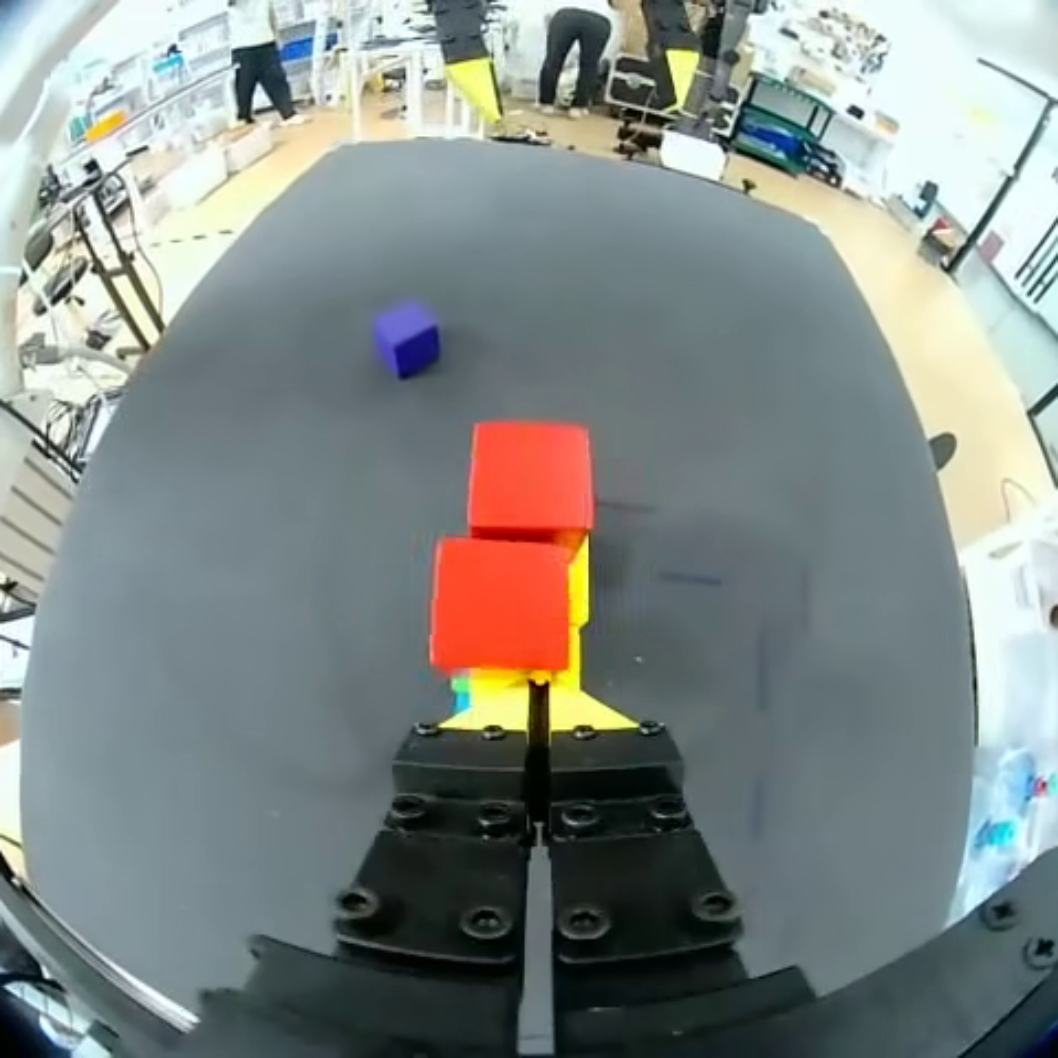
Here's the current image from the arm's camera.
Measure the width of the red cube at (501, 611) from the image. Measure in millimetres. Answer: My estimate is 29 mm.
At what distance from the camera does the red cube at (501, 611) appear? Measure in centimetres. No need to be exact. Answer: Depth: 10 cm.
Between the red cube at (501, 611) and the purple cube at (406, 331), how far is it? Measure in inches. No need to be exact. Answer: I'd say 8 in.
